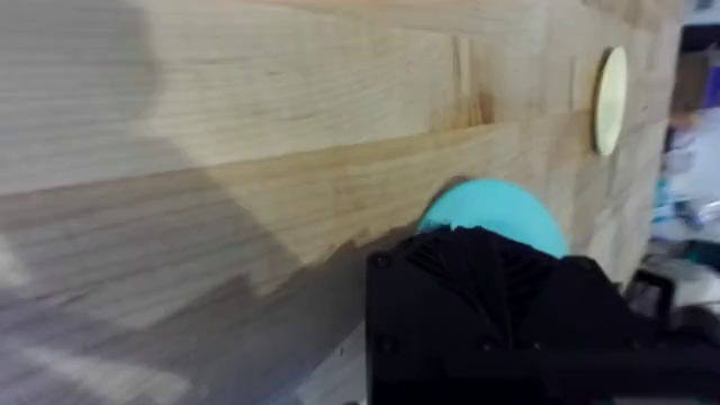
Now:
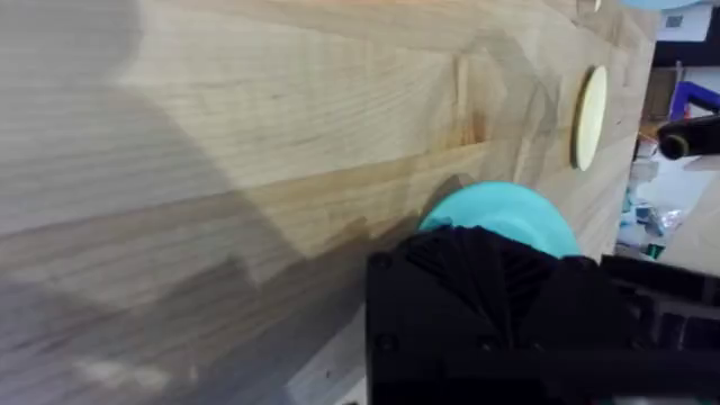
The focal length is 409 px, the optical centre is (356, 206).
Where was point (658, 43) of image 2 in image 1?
[686, 25]
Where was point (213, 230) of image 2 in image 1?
[217, 199]
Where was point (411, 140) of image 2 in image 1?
[413, 118]
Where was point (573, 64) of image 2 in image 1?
[586, 46]
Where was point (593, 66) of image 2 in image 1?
[610, 48]
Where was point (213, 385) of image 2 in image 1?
[225, 350]
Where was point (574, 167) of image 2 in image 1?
[595, 152]
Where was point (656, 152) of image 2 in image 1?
[693, 141]
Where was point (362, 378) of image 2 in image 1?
hidden
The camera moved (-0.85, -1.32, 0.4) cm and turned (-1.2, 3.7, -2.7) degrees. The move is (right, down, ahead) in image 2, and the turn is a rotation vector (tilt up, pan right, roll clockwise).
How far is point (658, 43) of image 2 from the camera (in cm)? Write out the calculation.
Same point in image 1: (686, 25)
Lens distortion: small
Without the rotation = (686, 25) rotated by (1.2, -3.7, 2.7) degrees = (655, 38)
Parallax in y = 38 - 43 = -5 px, too small to triangulate
Estimated depth ≈ 190.3 cm
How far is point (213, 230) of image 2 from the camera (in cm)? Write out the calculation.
Same point in image 1: (217, 199)
Lens distortion: small
Without the rotation = (217, 199) rotated by (1.2, -3.7, 2.7) degrees = (187, 183)
Parallax in y = 183 - 230 = -47 px
Pixels from centre = 183 - 206 = -23 px
Depth = (focal length * move down - pixels from centre * move ahead) / parallax = (409 * (-1.32) - (-23) * 0.4) / (-47) = (-539.88 - (-9.2)) / (-47) = -530.68 / (-47) = 11.3 cm
